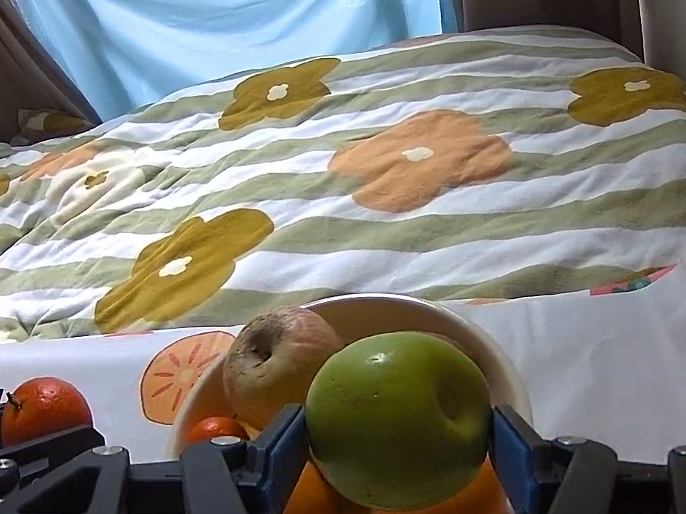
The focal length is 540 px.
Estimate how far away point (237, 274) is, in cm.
70.1
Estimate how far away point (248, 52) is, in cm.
148.1
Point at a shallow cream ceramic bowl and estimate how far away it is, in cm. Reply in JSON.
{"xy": [356, 314], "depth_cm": 34.0}
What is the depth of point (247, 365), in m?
0.282
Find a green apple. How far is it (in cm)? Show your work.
Pixel: (396, 409)
Edges: (307, 421), (489, 421)
Size in pixels = 489 - 307 = 182 px
Real size ≈ 4.4 cm
Distance from the camera = focal length × real size / size in pixels = 540 × 4.4 / 182 = 13.1 cm
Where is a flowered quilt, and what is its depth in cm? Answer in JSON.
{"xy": [505, 160], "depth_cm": 80.2}
